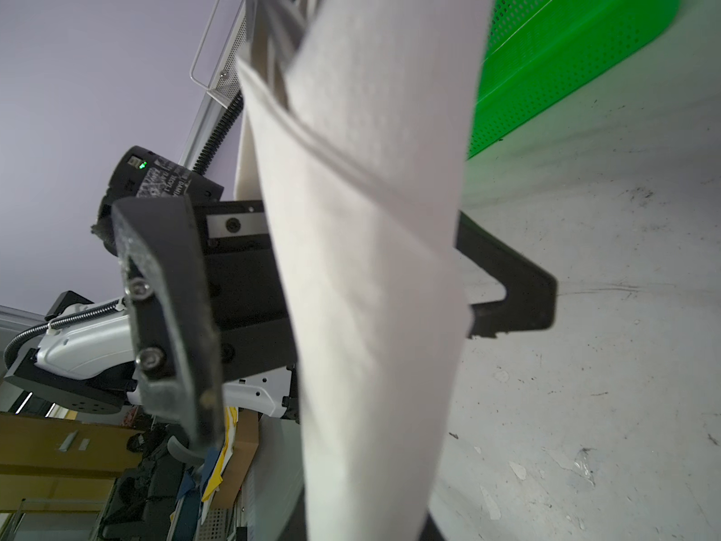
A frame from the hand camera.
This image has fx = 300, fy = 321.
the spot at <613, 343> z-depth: 27.7 cm
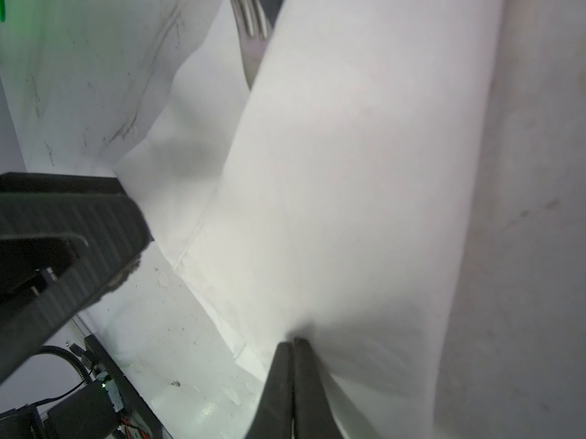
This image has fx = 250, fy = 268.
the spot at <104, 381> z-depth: 30.3 cm
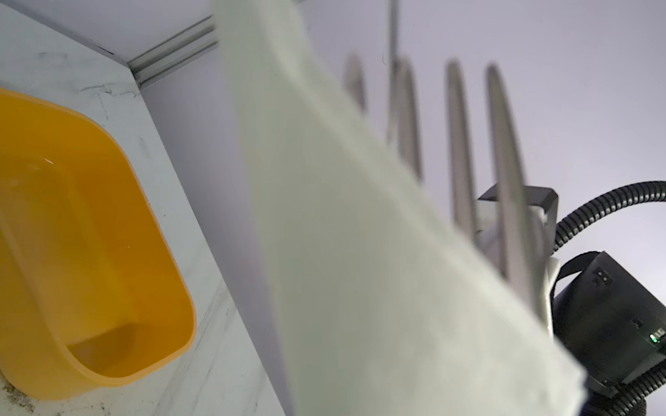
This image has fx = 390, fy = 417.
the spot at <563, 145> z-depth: 62.3 cm
